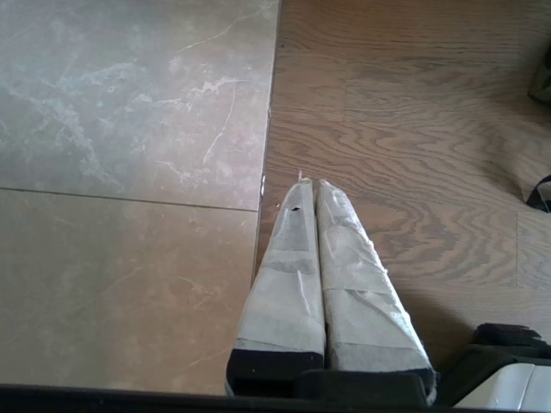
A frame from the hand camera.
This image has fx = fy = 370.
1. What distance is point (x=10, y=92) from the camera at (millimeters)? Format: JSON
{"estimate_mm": 659}
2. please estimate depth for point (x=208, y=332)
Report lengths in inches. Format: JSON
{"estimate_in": 23.5}
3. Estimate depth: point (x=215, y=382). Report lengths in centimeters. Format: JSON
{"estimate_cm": 58.7}
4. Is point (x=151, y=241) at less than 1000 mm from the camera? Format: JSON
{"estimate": true}
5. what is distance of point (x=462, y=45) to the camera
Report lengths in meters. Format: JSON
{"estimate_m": 0.661}
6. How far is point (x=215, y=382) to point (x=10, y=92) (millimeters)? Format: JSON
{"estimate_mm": 615}
